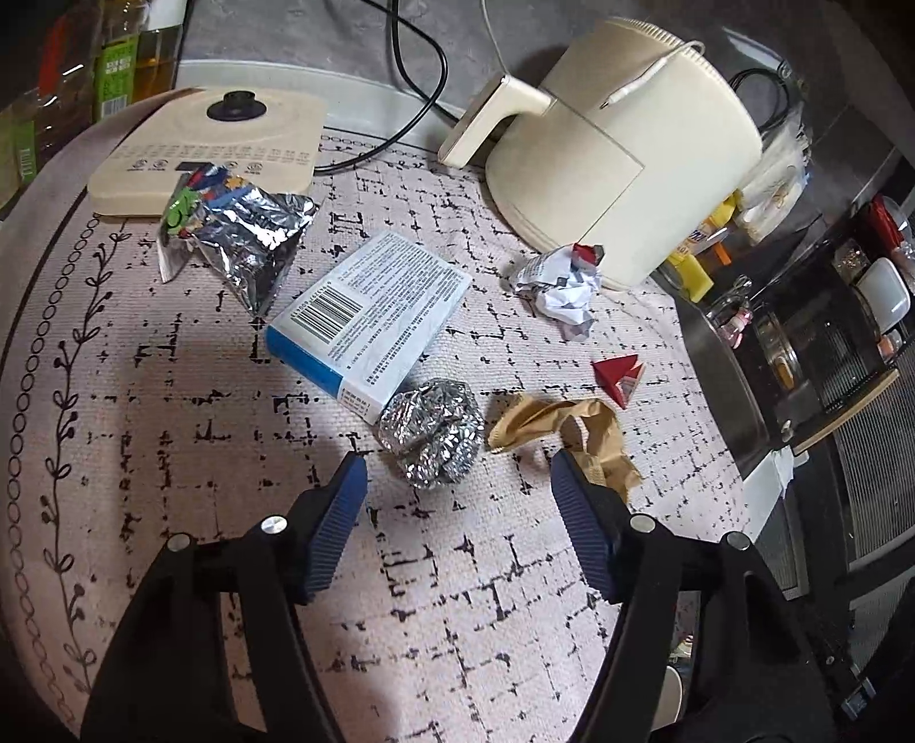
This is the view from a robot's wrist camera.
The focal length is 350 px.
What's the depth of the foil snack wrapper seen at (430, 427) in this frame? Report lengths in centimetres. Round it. Looks like 14 centimetres.
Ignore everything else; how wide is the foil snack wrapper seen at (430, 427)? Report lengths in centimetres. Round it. It's about 4 centimetres across.
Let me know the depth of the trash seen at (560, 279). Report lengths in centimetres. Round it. Roughly 24 centimetres.
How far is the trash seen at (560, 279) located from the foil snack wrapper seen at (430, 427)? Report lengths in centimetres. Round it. Around 16 centimetres.
